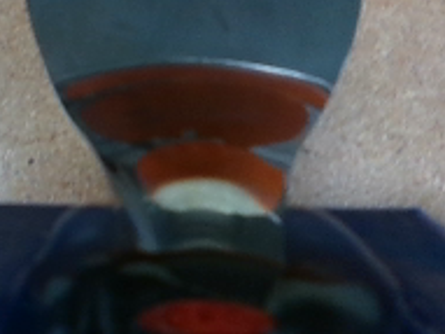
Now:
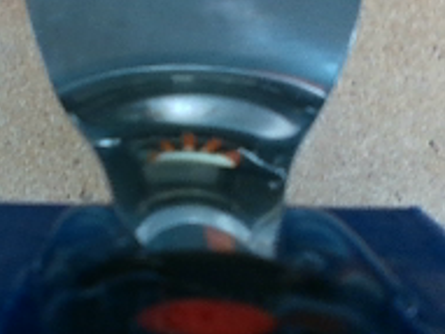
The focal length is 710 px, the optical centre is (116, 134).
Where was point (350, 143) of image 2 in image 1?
[432, 60]
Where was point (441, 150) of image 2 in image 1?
out of view
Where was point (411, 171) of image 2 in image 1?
out of view
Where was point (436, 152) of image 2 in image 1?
out of view
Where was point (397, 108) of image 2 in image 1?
out of view
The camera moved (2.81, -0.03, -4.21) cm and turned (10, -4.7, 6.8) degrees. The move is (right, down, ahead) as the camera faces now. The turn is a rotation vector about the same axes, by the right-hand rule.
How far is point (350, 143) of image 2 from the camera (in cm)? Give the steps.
Same point in image 1: (432, 60)
Lens distortion: small
With the camera's turn undone = (432, 60) rotated by (-10, 4.7, -6.8) degrees = (498, 142)
Disparity in x = 498 − 350 = 148 px
Pixels from centre = 498 − 116 = 382 px
Depth = (focal length × move right − pixels from centre × move ahead) ÷ disparity = (710 × 2.81 − 382 × (-4.21)) ÷ 148 = (1995.1 − (-1608.22)) ÷ 148 = 3603.32 ÷ 148 = 24.3 cm
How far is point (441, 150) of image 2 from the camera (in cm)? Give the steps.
Same point in image 1: out of view, so can't triangulate
Estimated depth ≈ 24.4 cm
